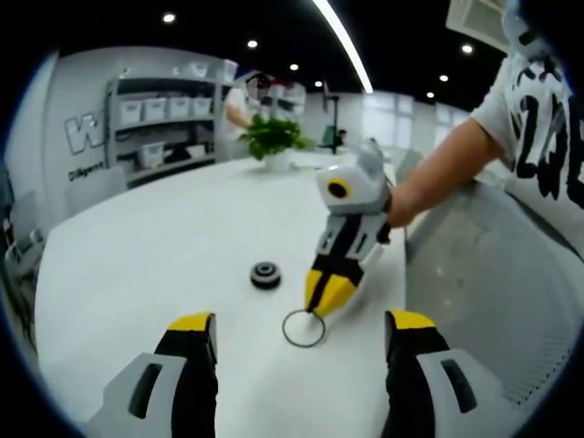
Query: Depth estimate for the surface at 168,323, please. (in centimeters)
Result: 17.5 cm
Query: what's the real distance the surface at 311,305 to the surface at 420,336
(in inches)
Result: 5.2 in
